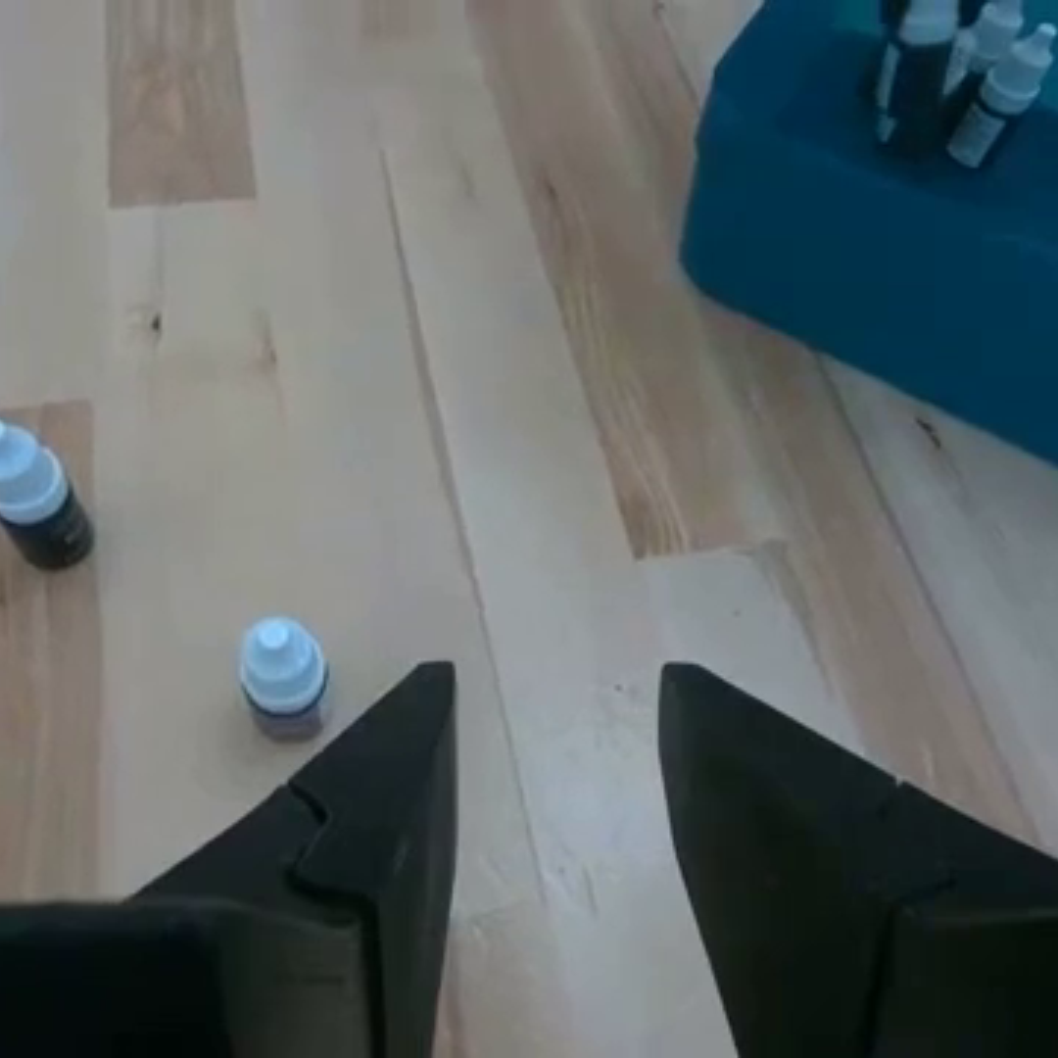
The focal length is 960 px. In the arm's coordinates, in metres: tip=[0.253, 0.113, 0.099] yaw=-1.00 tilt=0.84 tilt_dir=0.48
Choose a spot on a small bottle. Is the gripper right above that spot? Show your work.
Small bottle: at (30, 498)
Going straight down, the gripper lands at: (461, 863)
Gap right in the image ≈ -0.099 m
Gap up in the image ≈ 0.072 m
Image right, in the arm's axes = (cos(yaw), sin(yaw)) = (cos(-1.00), sin(-1.00)) = (0.540, -0.841)
Image up, in the arm's axes = (-sin(yaw), cos(yaw)) = (0.841, 0.540)
Move = gap right × image right + gap up × image up = -0.099 × (0.540, -0.841) + 0.072 × (0.841, 0.540) = (0.007, 0.122) m
Target = tip + move = (0.253, 0.113) + (0.007, 0.122) = (0.260, 0.235) m
Distance to move = √(0.007² + 0.122²) = 0.122 m
Lined up (within 0.02 m)? 0.122 ≥ 0.02, so no
